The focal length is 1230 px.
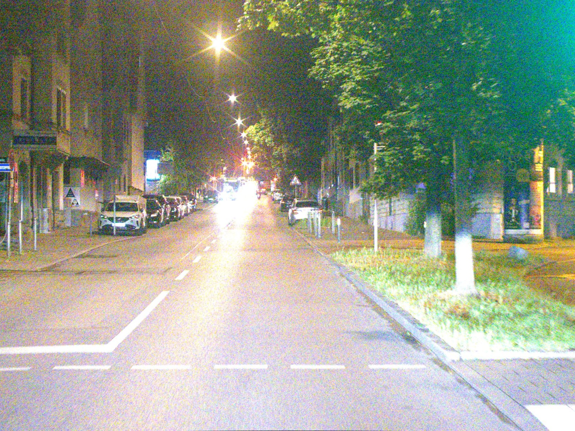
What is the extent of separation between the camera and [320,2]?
17935 mm

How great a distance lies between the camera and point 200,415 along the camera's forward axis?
8620 millimetres

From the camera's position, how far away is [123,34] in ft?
252

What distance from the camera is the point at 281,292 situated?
65.2ft

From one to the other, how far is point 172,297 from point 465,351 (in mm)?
8388

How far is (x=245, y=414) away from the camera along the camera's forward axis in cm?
867

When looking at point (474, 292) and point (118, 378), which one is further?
point (474, 292)

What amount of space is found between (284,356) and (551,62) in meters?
6.93

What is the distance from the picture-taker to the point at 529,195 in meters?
43.9

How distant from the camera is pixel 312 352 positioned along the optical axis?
12.0m

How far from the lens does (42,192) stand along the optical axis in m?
48.9

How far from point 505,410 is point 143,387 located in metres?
2.96

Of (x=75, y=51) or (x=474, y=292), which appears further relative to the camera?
(x=75, y=51)

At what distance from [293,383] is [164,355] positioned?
2.19 metres

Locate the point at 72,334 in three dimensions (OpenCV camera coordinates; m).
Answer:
(-2.41, 1.33, 13.82)

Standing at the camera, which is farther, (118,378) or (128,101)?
(128,101)

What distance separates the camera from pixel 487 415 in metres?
8.62

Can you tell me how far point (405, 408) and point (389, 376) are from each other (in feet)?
5.20

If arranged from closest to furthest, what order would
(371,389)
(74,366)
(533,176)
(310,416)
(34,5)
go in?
1. (310,416)
2. (371,389)
3. (74,366)
4. (34,5)
5. (533,176)

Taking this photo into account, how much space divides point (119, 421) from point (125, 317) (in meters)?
7.45

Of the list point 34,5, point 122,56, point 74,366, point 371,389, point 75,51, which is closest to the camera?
point 371,389

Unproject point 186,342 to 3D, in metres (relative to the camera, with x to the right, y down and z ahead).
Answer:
(-1.06, 1.32, 12.83)

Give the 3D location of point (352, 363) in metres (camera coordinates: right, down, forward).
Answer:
(0.60, 1.35, 11.34)
